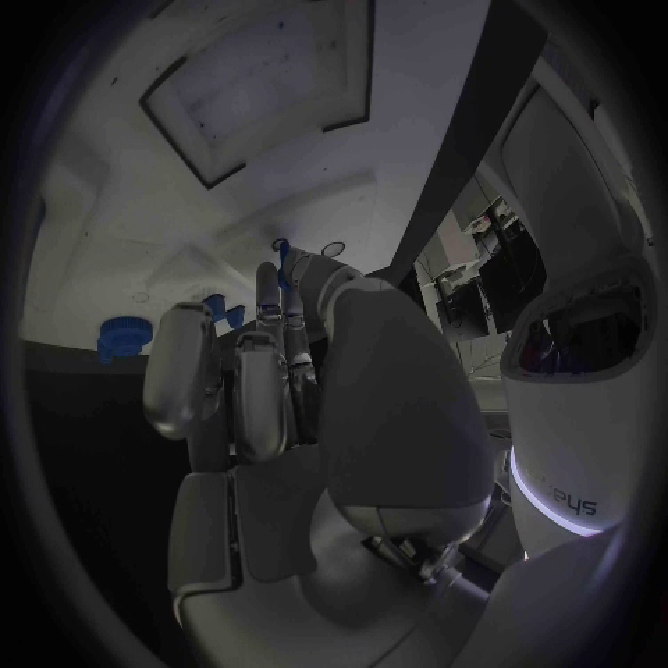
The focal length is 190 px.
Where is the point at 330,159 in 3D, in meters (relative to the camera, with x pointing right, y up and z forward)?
(0.001, 0.077, 0.087)

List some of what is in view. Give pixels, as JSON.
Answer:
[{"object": "white task board", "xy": [167, 181]}]

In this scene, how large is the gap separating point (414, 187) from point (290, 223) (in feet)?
0.334

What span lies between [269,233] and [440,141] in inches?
5.04

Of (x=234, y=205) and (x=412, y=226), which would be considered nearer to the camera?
(x=234, y=205)

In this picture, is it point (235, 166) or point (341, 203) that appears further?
point (341, 203)

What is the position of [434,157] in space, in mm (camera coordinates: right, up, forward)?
(77, 103, 101)

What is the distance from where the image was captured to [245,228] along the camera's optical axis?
0.104 metres

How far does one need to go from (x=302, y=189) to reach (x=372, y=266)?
0.536 feet

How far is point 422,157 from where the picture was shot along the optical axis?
0.099 m

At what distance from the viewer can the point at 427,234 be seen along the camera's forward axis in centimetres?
21.7

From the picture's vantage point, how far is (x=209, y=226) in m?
0.094

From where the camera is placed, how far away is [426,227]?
7.79 inches

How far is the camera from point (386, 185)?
0.384ft

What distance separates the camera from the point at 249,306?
211 millimetres

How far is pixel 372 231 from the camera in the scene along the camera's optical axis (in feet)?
0.548

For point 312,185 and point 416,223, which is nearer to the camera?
point 312,185

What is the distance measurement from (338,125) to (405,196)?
0.104m
